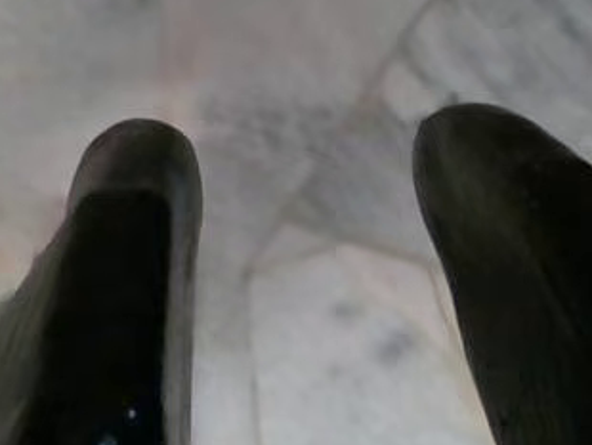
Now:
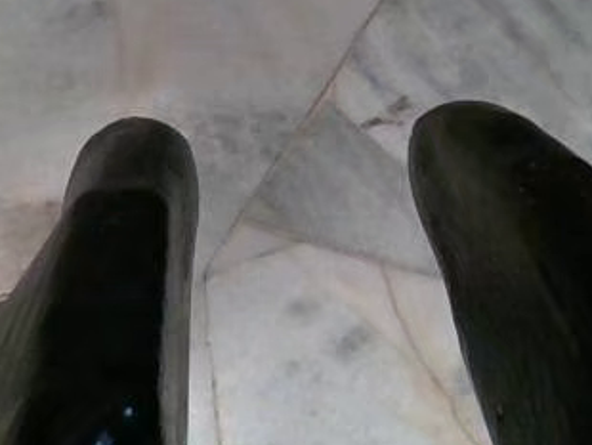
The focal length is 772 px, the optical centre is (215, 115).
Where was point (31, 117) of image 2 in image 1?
[71, 109]
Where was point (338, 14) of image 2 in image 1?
[388, 8]
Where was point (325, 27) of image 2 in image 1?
[374, 22]
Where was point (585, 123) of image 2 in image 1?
out of view
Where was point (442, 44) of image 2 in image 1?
[494, 41]
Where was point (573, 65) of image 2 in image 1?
out of view
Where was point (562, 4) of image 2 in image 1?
out of view
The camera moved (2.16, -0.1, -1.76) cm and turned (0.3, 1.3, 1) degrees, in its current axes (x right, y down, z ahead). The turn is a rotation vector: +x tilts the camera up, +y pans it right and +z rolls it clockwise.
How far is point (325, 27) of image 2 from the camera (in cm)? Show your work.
Same point in image 1: (374, 22)
Lens distortion: small
Without the rotation = (374, 22) rotated by (-0.3, -1.3, -1) degrees = (354, 24)
Shift in x = 354 - 325 = 29 px
Pixels from centre = 354 - 215 = 139 px
Depth = (focal length * move right - pixels from centre * move ahead) / shift = (772 * 2.16 - 139 * (-1.76)) / 29 = (1667.52 - (-244.64)) / 29 = 1912.16 / 29 = 65.9 cm
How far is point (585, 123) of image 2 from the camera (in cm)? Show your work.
Same point in image 1: out of view, so can't triangulate
Depth by eye ~ 67.6 cm
